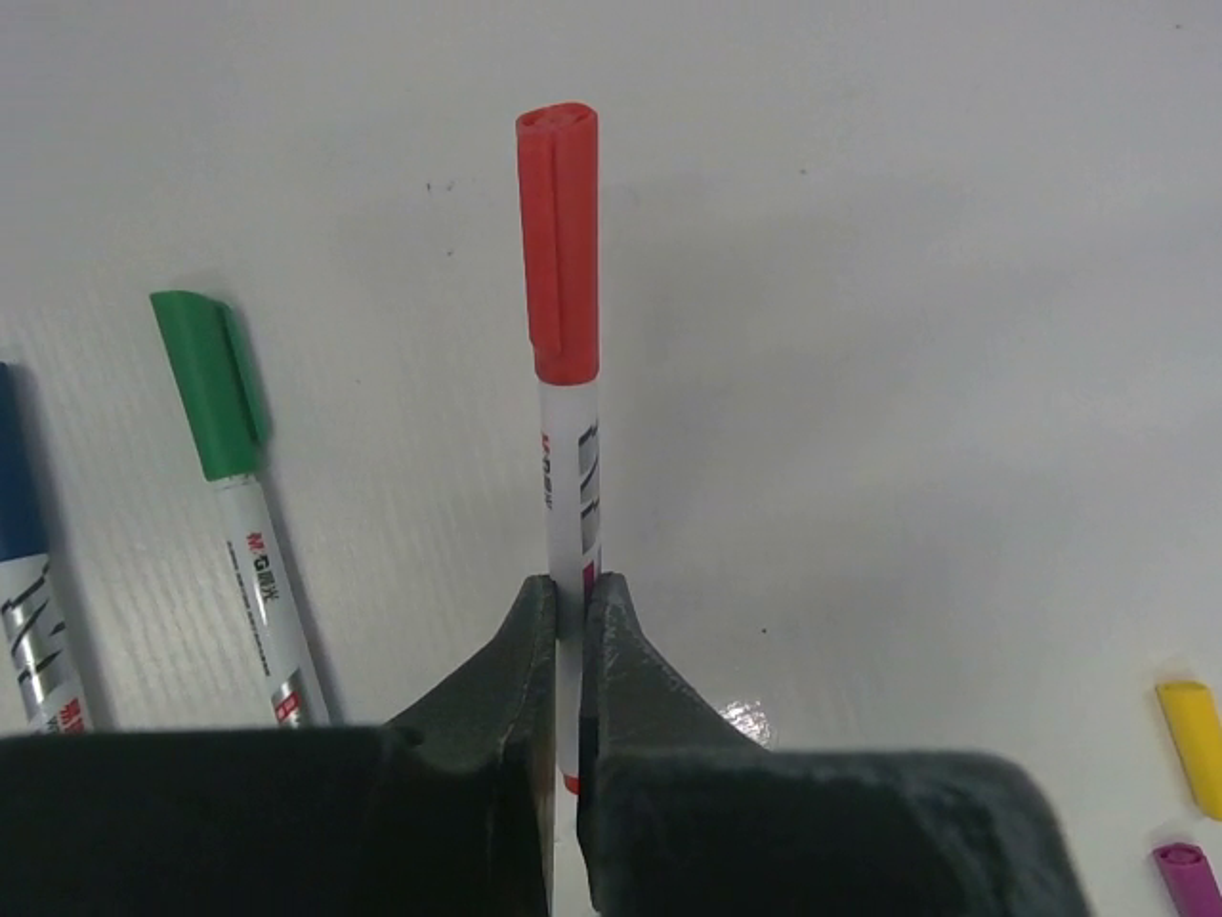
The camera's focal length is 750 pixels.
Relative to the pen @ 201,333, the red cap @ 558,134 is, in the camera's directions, 81 millimeters to the right, 17 millimeters up and 57 millimeters back.
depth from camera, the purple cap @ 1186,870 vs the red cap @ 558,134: farther
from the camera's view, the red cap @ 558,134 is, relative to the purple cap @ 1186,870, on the left.
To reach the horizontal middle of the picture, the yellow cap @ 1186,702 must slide left.
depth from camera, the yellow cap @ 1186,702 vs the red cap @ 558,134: farther
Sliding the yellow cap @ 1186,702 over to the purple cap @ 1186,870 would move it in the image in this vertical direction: down.
